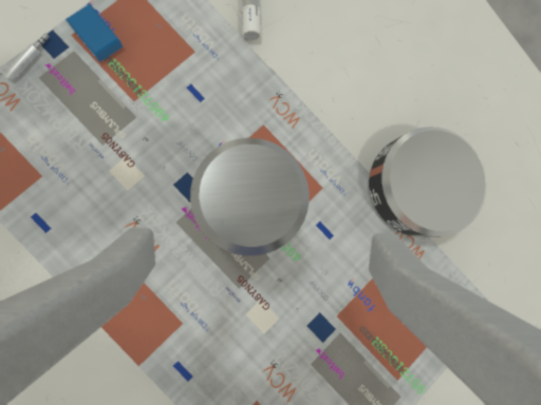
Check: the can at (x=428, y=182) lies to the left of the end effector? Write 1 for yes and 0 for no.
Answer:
0
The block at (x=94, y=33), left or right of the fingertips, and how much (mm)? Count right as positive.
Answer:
-131
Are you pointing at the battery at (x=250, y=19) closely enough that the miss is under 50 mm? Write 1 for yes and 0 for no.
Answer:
0
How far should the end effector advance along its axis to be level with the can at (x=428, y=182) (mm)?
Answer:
157
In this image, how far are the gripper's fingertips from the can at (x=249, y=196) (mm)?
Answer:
40
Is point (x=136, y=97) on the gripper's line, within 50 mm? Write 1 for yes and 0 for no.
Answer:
0
